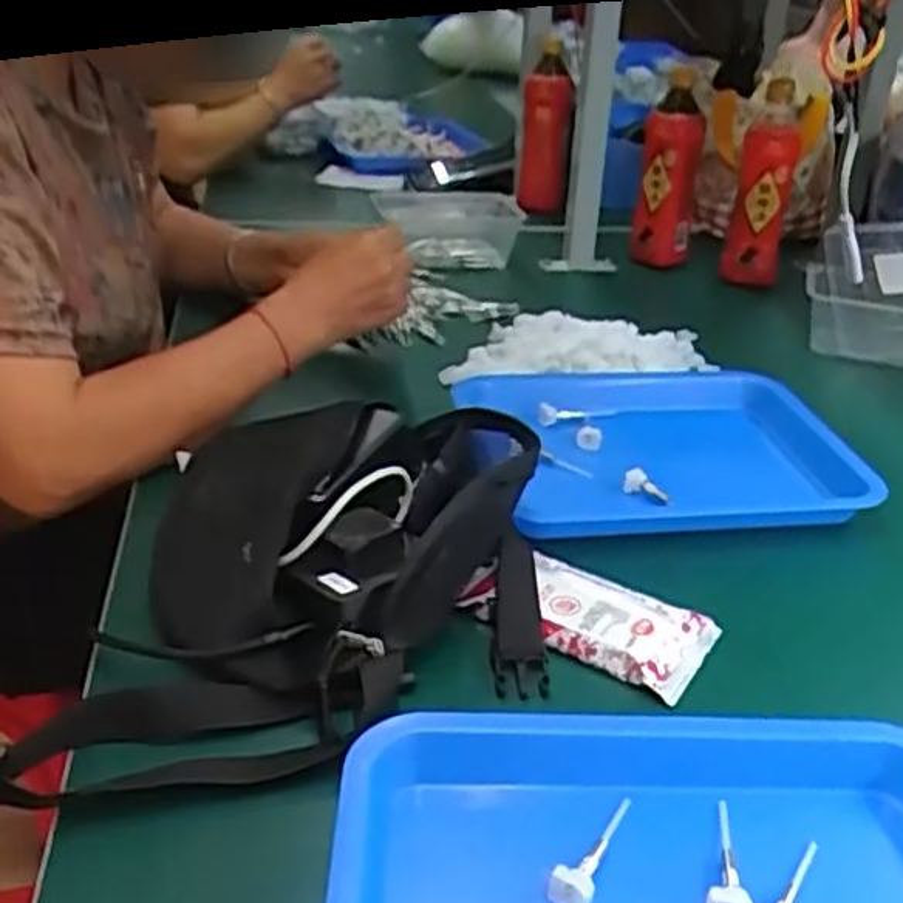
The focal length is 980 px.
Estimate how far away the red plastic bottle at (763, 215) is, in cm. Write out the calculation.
Edge pixels: (775, 123), (745, 287)
True size ≈ 19.0 cm
Size in pixels = √((775 - 745)² + (287 - 123)²) = 167 px
Depth = focal length × true size / size in pixels = 980 × 19.0 / 167 = 111.5 cm
